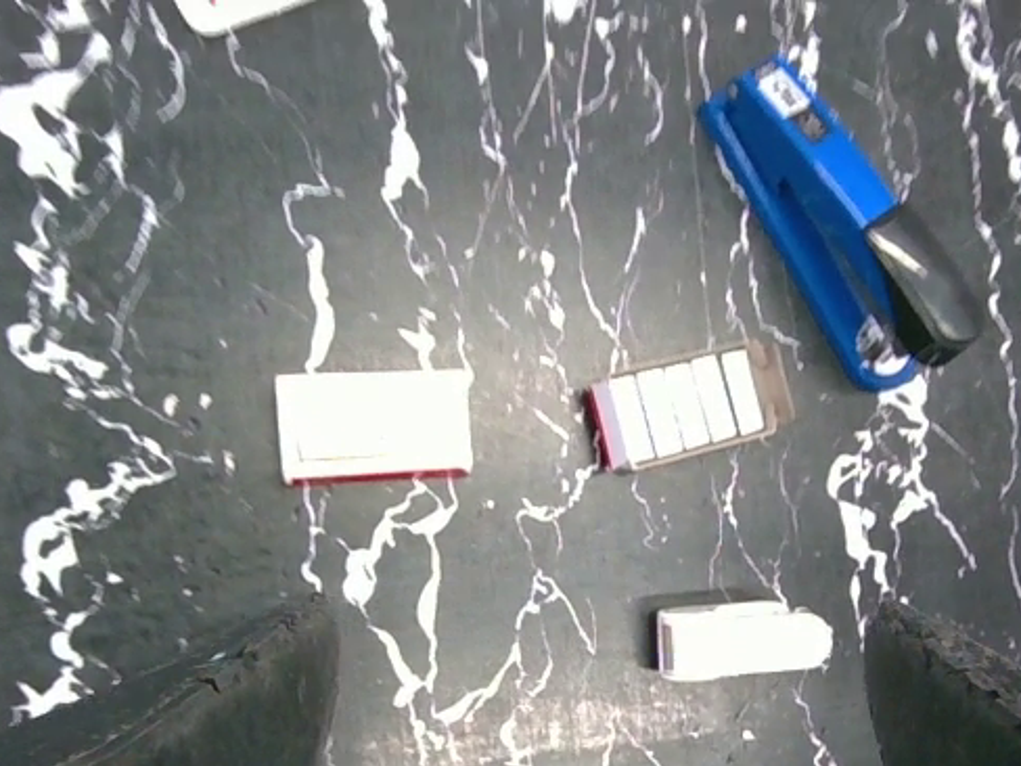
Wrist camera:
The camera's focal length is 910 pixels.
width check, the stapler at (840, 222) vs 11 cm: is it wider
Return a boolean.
False

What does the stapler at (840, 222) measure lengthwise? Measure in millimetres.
My estimate is 140 mm.

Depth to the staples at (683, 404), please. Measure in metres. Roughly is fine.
Close to 0.38 m.

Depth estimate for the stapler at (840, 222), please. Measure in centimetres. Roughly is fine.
Estimated at 37 cm.

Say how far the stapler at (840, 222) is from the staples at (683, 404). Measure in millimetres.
I get 97 mm.

